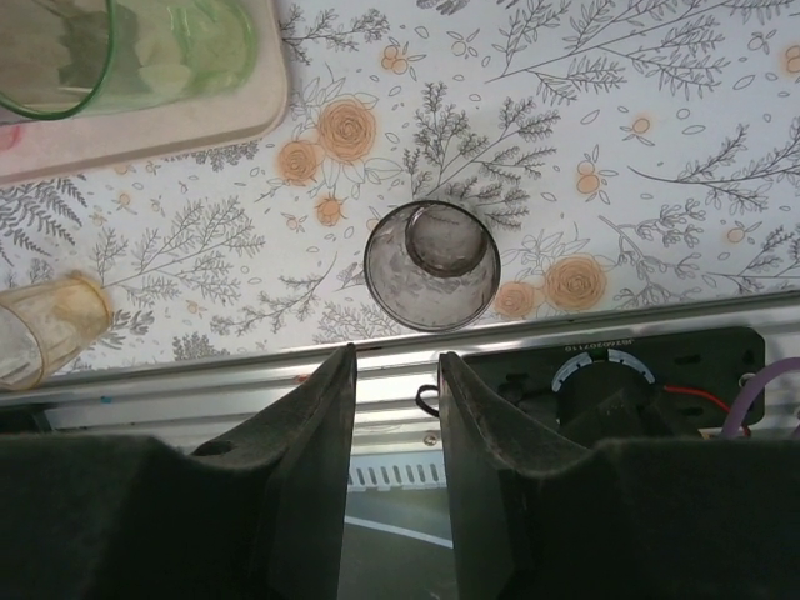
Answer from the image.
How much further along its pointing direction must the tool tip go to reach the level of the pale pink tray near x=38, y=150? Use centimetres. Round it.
24 centimetres
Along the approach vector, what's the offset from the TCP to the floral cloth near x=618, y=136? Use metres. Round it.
0.18 metres
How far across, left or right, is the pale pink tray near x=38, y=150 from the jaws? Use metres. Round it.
0.28 metres to the left
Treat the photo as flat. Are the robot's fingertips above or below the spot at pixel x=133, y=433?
Above
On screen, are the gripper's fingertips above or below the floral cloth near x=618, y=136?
Below
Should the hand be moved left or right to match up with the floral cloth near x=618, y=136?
Right
